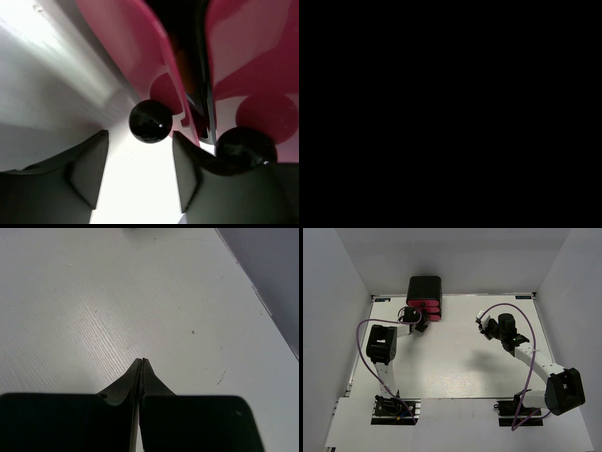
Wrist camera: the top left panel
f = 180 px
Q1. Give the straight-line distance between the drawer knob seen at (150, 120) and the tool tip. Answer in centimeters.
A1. about 3.6cm

